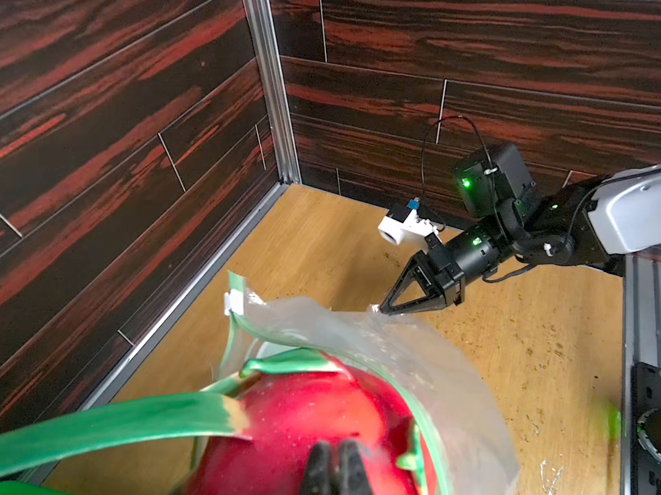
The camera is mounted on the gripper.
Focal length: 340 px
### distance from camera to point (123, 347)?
around 593 millimeters

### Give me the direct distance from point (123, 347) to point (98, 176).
around 290 millimeters

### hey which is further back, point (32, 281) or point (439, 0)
point (439, 0)

